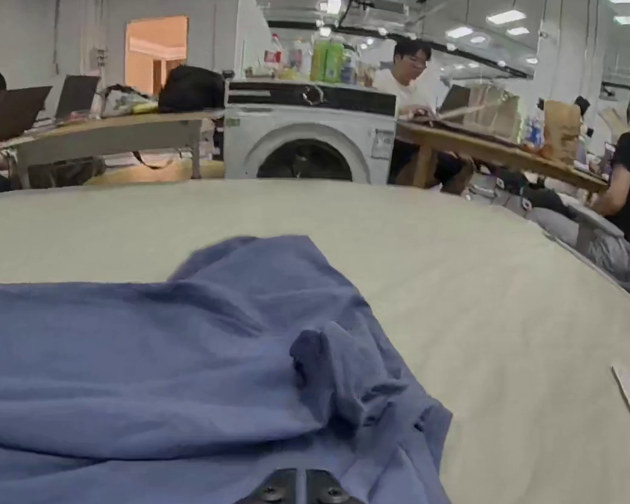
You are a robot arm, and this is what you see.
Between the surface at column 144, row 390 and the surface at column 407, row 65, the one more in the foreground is the surface at column 144, row 390.
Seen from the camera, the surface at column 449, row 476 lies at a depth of 0.176 m.
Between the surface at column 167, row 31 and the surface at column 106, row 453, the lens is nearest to the surface at column 106, row 453.
